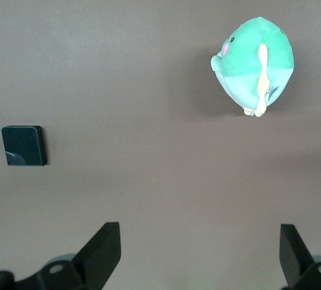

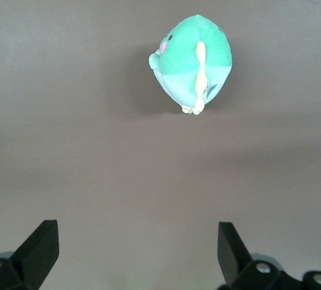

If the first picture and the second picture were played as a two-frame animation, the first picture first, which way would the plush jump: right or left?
left
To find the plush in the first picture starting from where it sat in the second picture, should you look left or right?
right
